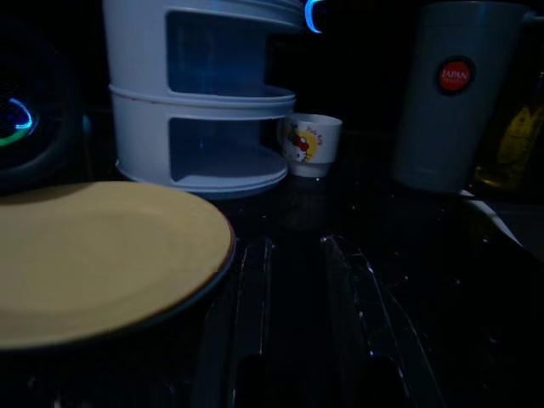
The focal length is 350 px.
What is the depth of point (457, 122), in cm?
45.1
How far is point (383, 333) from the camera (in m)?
0.067
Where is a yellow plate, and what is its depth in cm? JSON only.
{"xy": [99, 257], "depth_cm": 25.6}
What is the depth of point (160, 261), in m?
0.257
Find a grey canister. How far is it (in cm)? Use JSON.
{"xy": [465, 42], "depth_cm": 41.4}
